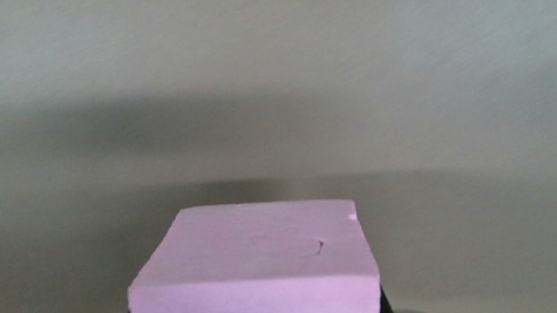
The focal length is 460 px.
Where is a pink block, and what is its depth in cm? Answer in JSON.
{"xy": [255, 298], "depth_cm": 12.2}
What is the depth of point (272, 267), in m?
0.128
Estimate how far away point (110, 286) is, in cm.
25.1
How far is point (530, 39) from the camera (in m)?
0.227
